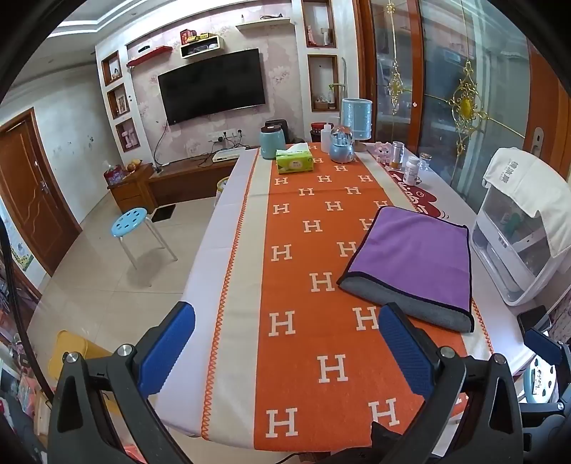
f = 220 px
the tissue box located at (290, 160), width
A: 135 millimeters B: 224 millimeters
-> A
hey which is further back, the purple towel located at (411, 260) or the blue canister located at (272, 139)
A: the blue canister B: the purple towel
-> A
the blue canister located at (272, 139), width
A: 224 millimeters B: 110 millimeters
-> B
